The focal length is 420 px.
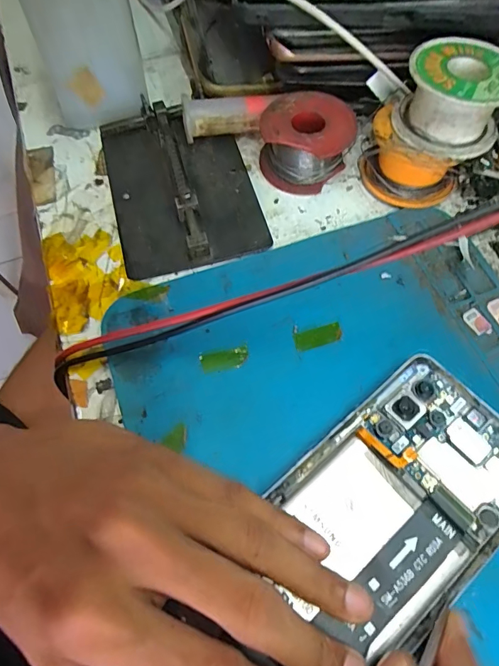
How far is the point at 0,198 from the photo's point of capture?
147.0cm

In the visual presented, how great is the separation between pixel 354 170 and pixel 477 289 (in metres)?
0.10

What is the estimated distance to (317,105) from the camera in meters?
0.24

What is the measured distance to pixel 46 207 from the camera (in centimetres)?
24.7

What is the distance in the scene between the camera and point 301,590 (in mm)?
133

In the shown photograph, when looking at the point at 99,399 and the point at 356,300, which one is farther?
the point at 356,300

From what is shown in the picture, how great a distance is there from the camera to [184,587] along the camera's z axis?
115 mm

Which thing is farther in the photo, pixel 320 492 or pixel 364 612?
pixel 320 492

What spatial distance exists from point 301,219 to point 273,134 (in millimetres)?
46

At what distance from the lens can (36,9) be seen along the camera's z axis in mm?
224

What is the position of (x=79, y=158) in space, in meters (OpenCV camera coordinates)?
(-0.105, -0.106, 0.266)

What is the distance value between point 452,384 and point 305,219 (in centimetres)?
11.7

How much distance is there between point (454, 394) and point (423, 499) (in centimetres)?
4.9

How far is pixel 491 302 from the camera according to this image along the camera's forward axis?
0.695ft

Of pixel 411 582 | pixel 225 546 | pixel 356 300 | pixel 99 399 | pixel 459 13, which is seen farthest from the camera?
pixel 459 13

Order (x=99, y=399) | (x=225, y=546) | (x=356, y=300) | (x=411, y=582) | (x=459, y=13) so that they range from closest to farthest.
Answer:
(x=225, y=546)
(x=411, y=582)
(x=99, y=399)
(x=356, y=300)
(x=459, y=13)

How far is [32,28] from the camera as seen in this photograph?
0.24 m

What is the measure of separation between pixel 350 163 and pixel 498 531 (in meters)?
0.21

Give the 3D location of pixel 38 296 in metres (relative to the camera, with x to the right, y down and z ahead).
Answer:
(-0.648, -0.107, 1.290)

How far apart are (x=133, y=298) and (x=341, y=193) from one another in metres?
0.13

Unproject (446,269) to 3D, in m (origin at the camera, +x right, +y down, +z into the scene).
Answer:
(0.102, -0.032, 0.221)

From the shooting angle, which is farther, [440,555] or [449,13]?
[449,13]

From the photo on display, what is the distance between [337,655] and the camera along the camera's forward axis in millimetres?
128
